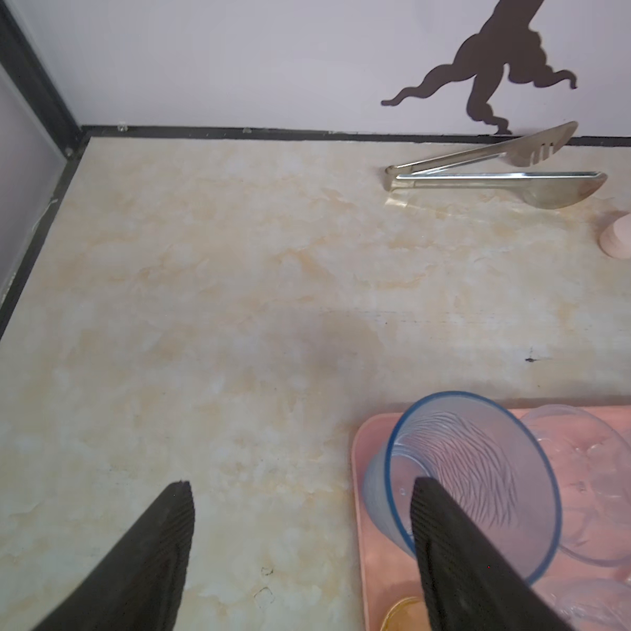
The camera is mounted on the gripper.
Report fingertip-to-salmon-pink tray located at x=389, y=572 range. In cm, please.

23.4

